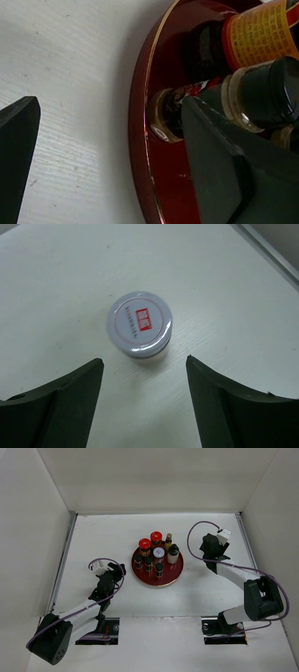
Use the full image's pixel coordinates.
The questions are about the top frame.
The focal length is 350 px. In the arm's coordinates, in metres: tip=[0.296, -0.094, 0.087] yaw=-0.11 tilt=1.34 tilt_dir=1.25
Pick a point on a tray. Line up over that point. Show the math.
Tray: at (145, 114)
Spot straight below the gripper: (27, 130)
Error right in the image ≈ 0.067 m
Error up in the image ≈ 0.014 m
Image right, in the arm's axes = (cos(yaw), sin(yaw)) = (cos(-0.11), sin(-0.11)) = (0.994, -0.110)
Image up, in the arm's axes = (-sin(yaw), cos(yaw)) = (0.110, 0.994)
Move = error right × image right + error up × image up = 0.067 × (0.994, -0.110) + 0.014 × (0.110, 0.994) = (0.068, 0.007) m
New position = tip + move = (0.296, -0.094) + (0.068, 0.007) = (0.364, -0.087) m
Length of the move = √(0.068² + 0.007²) = 0.068 m
Lined up before moving (within 0.02 m)? 0.068 ≥ 0.02, so no
